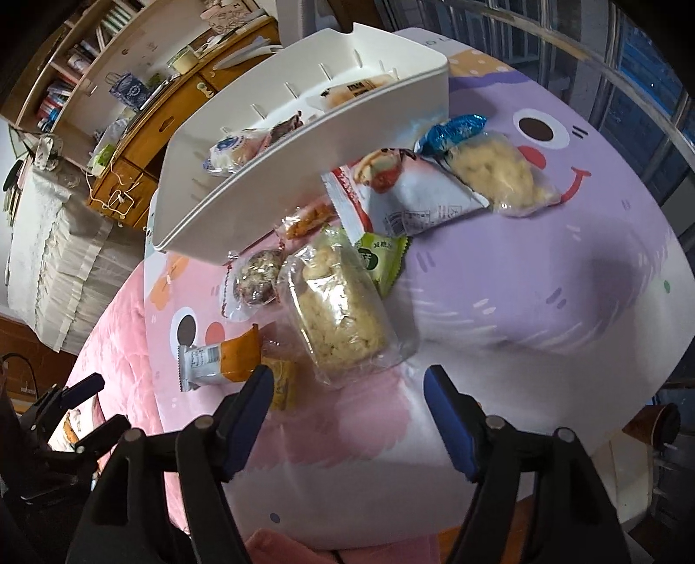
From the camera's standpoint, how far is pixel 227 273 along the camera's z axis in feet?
0.883

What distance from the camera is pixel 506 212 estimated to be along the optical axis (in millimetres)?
166

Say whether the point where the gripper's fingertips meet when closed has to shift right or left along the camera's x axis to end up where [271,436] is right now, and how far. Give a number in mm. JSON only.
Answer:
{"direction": "left", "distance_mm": 70}

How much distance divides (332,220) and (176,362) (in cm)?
25.5

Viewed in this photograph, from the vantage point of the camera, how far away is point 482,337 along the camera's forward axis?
16.8 cm

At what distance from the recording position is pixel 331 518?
170mm

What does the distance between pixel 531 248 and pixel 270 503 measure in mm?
321

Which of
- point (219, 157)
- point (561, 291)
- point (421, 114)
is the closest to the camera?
point (561, 291)

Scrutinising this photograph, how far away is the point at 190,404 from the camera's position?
0.827 ft

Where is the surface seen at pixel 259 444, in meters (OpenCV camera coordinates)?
(-0.082, 0.135, 0.210)

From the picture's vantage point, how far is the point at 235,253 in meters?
0.256

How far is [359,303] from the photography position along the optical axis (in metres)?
0.168

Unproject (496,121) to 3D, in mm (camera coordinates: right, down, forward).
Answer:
(153, -184, 197)

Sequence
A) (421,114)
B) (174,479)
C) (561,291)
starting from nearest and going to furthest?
(561,291) < (421,114) < (174,479)

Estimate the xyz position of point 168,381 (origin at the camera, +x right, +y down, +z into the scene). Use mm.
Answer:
(-234, 107, 276)

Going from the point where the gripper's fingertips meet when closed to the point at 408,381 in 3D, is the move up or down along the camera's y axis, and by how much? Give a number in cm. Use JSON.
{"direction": "down", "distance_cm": 2.2}

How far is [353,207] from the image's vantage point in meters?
0.166

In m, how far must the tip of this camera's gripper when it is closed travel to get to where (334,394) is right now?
0.078

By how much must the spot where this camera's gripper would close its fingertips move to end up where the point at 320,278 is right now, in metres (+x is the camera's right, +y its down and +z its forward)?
(-0.019, -0.049, 0.042)

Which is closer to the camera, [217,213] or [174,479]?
[217,213]

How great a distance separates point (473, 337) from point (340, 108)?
186 mm

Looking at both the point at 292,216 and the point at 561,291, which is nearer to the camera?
the point at 561,291

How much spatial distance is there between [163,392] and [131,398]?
448mm

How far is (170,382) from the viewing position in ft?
0.895

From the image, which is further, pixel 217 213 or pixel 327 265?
pixel 217 213

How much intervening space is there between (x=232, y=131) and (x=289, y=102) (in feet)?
0.321

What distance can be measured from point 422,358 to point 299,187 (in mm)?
168
